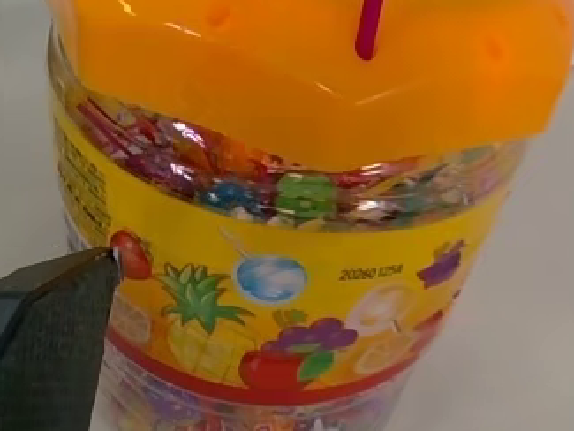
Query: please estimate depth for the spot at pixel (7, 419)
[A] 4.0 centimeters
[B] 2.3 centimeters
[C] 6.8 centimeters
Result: C
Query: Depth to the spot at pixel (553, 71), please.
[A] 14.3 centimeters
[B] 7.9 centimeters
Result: A
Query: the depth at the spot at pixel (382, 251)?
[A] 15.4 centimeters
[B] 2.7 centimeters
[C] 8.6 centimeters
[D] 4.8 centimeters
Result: A
